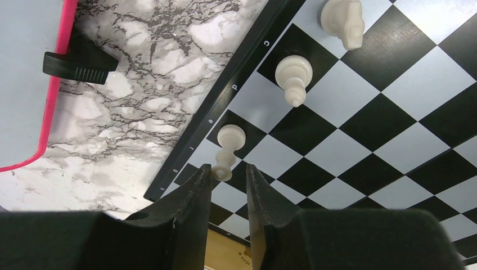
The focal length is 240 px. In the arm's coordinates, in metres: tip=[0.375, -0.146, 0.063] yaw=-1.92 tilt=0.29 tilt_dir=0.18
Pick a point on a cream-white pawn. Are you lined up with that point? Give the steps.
Cream-white pawn: at (230, 136)
Where the gripper would land: (231, 160)
Error right in the picture ~ -0.002 m
Error up in the picture ~ 0.010 m
Picture right, in the arm's axes = (cos(yaw), sin(yaw)) = (cos(-1.92), sin(-1.92)) = (-0.342, -0.940)
Picture up, in the arm's axes = (-sin(yaw), cos(yaw)) = (0.940, -0.342)
Move = error right * picture right + error up * picture up = -0.002 * (-0.342, -0.940) + 0.010 * (0.940, -0.342) = (0.010, -0.002) m
New position = tip + move = (0.375, -0.146) + (0.010, -0.002) = (0.385, -0.148) m
Length of the move = sqrt(0.010**2 + (-0.002)**2) = 0.010 m
Lined up (within 0.02 m)? 0.010 < 0.02, so yes
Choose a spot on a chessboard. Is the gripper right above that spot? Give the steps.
Chessboard: at (372, 147)
Where the gripper would land: (231, 160)
Error right in the picture ~ 0.091 m
Error up in the picture ~ 0.005 m
Picture right, in the arm's axes = (cos(yaw), sin(yaw)) = (cos(-1.92), sin(-1.92)) = (-0.342, -0.940)
Picture up, in the arm's axes = (-sin(yaw), cos(yaw)) = (0.940, -0.342)
Move = error right * picture right + error up * picture up = 0.091 * (-0.342, -0.940) + 0.005 * (0.940, -0.342) = (-0.026, -0.087) m
New position = tip + move = (0.375, -0.146) + (-0.026, -0.087) = (0.349, -0.233) m
Length of the move = sqrt((-0.026)**2 + (-0.087)**2) = 0.091 m
Lined up (within 0.02 m)? 0.091 >= 0.02, so no
